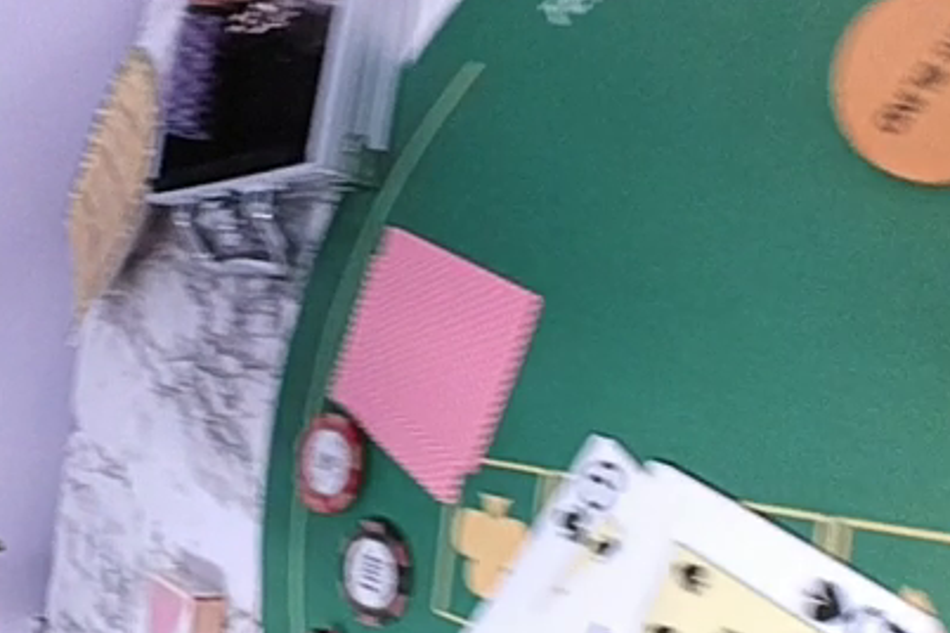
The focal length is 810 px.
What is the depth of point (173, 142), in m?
0.467
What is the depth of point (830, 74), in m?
0.168
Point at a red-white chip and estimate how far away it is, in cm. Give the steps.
Pixel: (332, 454)
Edge pixels: (330, 414), (330, 513)
Apparent size = 513 - 414 = 99 px
Real size ≈ 4.0 cm
Distance from the camera = focal length × real size / apparent size = 810 × 4.0 / 99 = 32.7 cm
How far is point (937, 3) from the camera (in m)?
0.140
